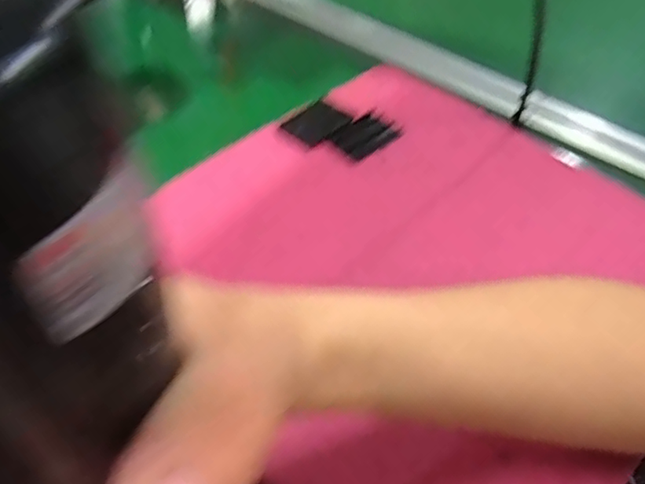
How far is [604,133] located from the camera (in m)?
0.464

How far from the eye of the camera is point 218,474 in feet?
0.287

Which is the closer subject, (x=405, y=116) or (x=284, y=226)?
(x=284, y=226)

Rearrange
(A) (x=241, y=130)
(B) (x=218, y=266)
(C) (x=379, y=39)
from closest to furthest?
(B) (x=218, y=266) → (A) (x=241, y=130) → (C) (x=379, y=39)

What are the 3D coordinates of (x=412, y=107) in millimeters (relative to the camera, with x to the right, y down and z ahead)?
(71, -107, 465)

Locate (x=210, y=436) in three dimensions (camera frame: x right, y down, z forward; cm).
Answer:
(-1.7, 3.0, 9.0)

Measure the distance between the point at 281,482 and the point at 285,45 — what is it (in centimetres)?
39.4

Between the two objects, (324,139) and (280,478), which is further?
(324,139)

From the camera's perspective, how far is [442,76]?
522 millimetres

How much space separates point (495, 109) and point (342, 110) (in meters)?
0.131

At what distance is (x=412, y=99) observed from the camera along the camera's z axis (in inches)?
18.58

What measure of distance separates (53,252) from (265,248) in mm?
323

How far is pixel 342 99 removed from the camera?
46.5cm

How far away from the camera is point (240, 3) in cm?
61.7

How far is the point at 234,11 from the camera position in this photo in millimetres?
620

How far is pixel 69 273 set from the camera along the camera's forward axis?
68 mm

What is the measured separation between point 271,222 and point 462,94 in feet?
0.743

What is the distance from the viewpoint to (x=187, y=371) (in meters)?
0.098

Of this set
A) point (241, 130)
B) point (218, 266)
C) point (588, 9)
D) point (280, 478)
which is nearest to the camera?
point (280, 478)

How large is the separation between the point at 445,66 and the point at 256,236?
0.253 m

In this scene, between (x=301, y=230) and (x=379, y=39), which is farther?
(x=379, y=39)

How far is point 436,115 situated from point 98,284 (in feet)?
1.390

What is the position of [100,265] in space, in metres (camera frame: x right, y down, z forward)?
(-0.027, 0.003, 0.073)
